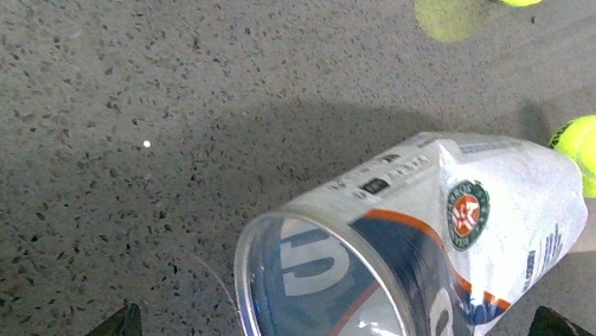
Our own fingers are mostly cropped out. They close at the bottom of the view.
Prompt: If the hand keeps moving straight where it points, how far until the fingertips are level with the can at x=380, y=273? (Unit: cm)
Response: Around 2.6 cm

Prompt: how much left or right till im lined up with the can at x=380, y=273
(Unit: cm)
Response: Right by 1.6 cm

